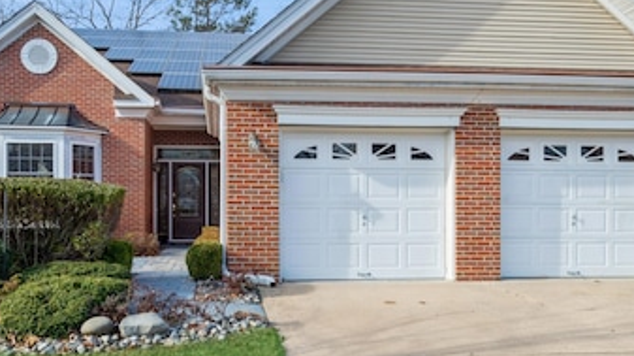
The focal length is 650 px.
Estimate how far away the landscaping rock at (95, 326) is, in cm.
650.4
